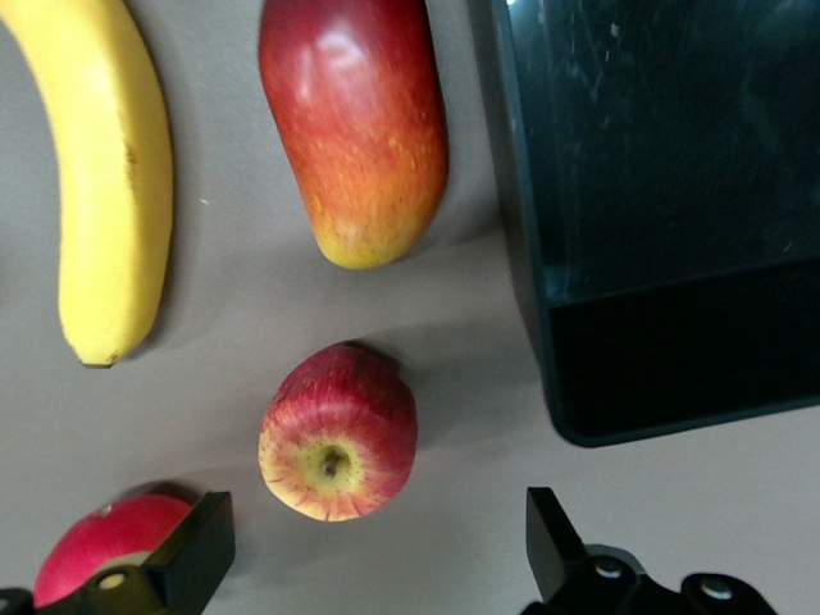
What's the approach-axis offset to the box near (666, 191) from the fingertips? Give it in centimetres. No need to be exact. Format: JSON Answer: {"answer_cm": 7}
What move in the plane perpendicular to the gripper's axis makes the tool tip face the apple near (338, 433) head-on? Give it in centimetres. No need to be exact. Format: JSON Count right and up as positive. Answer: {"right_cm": -2, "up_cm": 1}
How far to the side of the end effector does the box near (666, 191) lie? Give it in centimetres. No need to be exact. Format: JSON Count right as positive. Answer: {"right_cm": 12}
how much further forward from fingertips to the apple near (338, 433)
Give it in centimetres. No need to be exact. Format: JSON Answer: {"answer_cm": 3}
